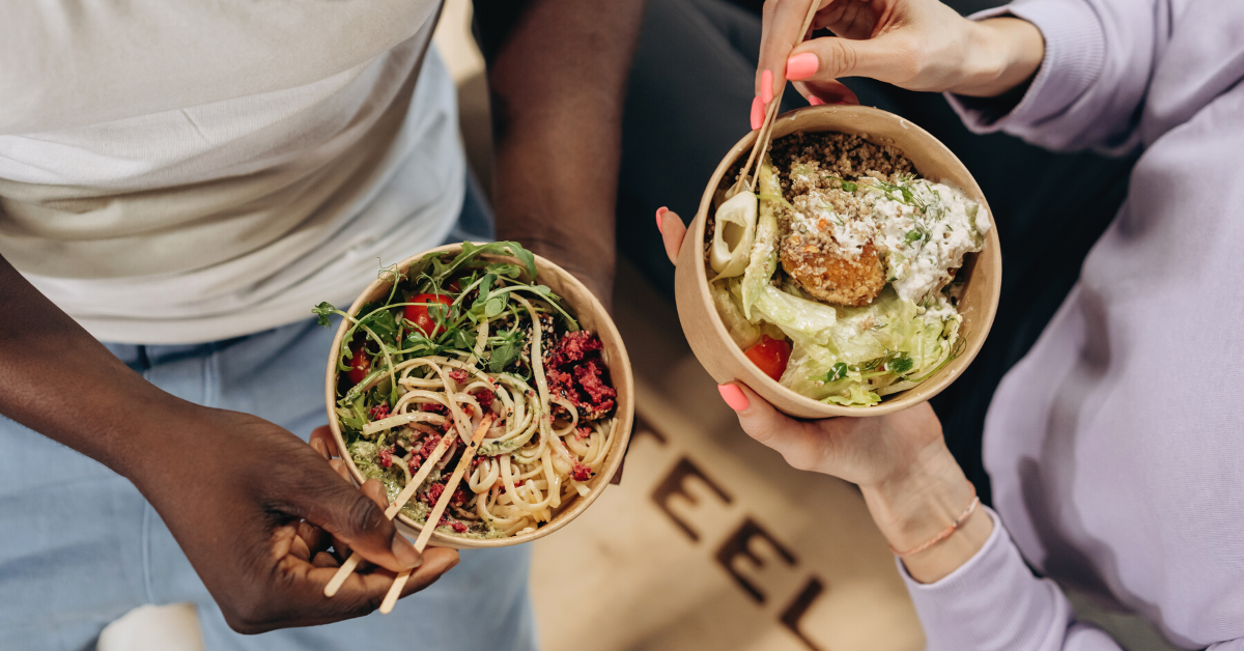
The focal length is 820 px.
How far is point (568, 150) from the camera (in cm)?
49.9
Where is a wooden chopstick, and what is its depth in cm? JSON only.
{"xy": [437, 510], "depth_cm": 35.8}
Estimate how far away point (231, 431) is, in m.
0.35
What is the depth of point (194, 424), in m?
0.35
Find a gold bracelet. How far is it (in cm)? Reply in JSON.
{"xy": [944, 532], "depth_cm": 49.0}
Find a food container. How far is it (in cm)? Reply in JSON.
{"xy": [931, 169], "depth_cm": 37.2}
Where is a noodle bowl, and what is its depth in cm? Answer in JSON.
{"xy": [480, 378], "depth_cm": 38.5}
